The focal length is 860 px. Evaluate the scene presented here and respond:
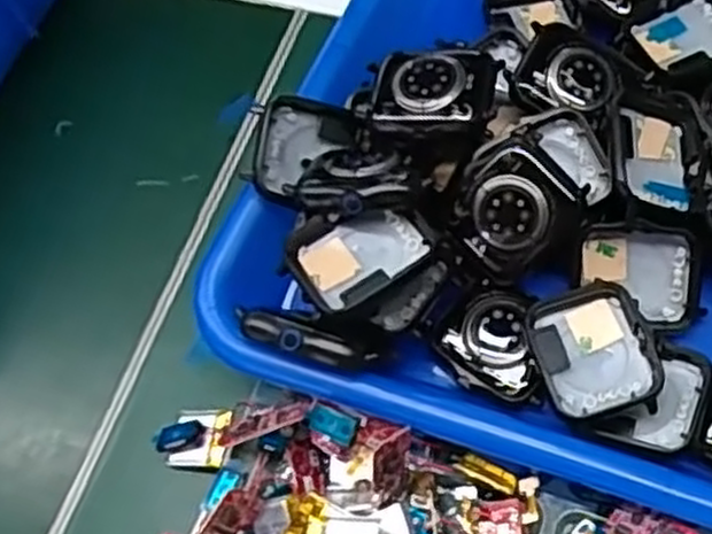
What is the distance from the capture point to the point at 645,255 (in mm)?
274

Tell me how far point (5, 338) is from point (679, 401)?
296 mm

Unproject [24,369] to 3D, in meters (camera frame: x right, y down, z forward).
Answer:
(-0.141, 0.046, 0.427)

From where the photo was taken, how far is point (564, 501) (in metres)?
0.26

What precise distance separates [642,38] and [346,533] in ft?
0.65

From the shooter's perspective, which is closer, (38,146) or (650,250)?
(650,250)

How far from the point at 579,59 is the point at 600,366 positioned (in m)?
0.11

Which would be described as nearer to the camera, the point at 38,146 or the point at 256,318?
the point at 256,318

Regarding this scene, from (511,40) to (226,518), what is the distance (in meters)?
0.19

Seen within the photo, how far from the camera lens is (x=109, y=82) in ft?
1.42

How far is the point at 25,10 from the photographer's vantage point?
0.38 metres

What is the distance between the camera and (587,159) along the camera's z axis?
282 mm

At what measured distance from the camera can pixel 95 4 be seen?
1.375ft

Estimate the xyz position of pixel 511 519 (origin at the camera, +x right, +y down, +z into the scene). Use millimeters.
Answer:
(48, 76, 254)

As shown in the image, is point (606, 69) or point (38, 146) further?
point (38, 146)

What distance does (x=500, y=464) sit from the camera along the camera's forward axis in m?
0.27

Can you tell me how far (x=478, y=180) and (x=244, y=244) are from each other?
0.08 m

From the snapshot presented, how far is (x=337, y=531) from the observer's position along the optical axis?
25.5 cm

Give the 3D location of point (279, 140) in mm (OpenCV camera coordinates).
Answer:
(-22, -42, 297)

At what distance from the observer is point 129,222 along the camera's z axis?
457mm
